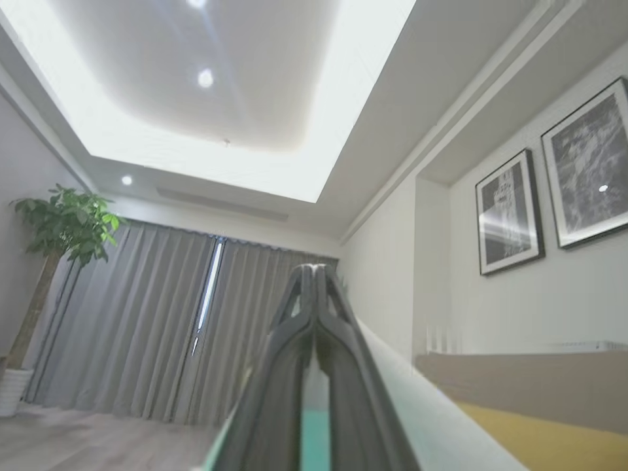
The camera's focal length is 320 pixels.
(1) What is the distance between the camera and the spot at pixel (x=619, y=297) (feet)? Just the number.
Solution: 3.7
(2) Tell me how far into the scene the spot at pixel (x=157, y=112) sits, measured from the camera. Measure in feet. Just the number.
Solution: 8.2
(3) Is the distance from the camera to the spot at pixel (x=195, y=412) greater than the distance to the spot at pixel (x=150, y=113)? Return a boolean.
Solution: True
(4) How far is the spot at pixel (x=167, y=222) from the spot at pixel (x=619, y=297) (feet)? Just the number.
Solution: 12.7
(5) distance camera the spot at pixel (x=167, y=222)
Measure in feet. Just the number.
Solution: 12.2
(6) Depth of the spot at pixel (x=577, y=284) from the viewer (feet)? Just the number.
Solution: 4.2
